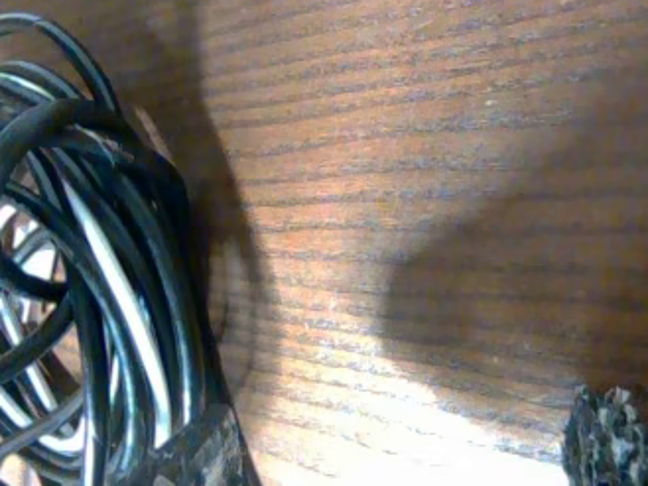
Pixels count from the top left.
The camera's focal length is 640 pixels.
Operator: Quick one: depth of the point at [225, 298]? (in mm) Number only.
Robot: 141
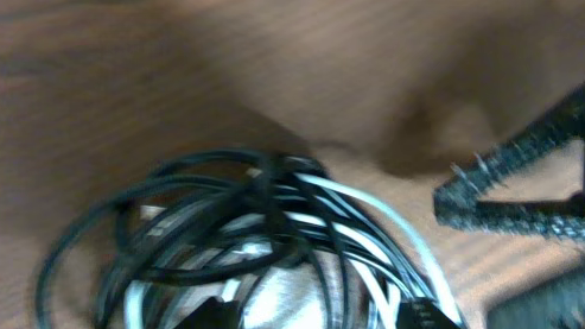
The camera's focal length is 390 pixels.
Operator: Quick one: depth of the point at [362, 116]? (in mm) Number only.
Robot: 177
